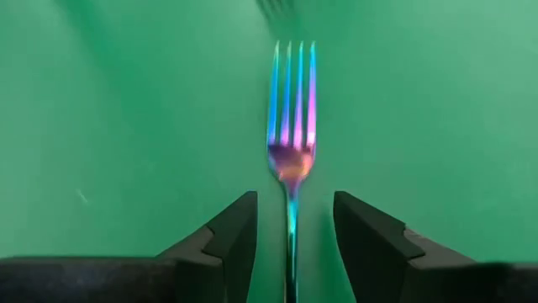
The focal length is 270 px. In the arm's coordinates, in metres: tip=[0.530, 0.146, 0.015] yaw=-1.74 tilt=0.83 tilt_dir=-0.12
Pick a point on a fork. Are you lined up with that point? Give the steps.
Fork: at (291, 144)
Going straight down, the gripper lands at: (297, 202)
Offset right in the image ≈ -0.002 m
Offset up in the image ≈ 0.026 m
Image right, in the arm's axes = (cos(yaw), sin(yaw)) = (cos(-1.74), sin(-1.74)) = (-0.168, -0.986)
Image up, in the arm's axes = (-sin(yaw), cos(yaw)) = (0.986, -0.168)
Move = offset right × image right + offset up × image up = -0.002 × (-0.168, -0.986) + 0.026 × (0.986, -0.168) = (0.026, -0.002) m
Goal = tip + move = (0.530, 0.146) + (0.026, -0.002) = (0.556, 0.144) m
Length of the move = √(0.026² + (-0.002)²) = 0.026 m
Lined up (within 0.02 m)? 0.026 ≥ 0.02, so no
